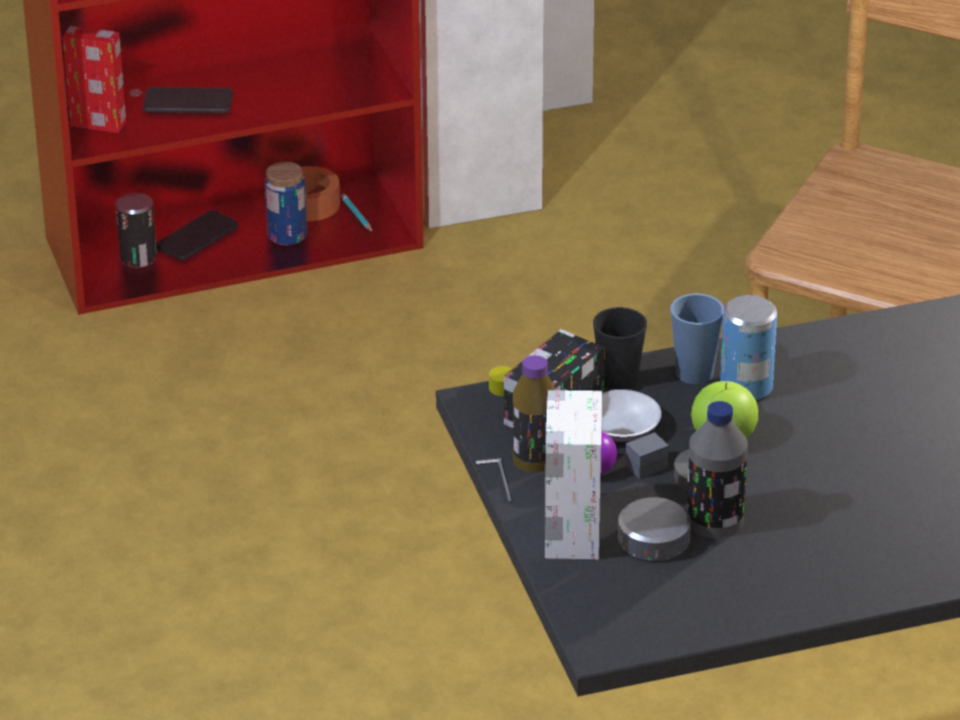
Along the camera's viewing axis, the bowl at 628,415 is 4.2m out.
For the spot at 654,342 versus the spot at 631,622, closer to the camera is the spot at 631,622.
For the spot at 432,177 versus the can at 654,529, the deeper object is the spot at 432,177.
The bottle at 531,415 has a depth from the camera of 4.1m.
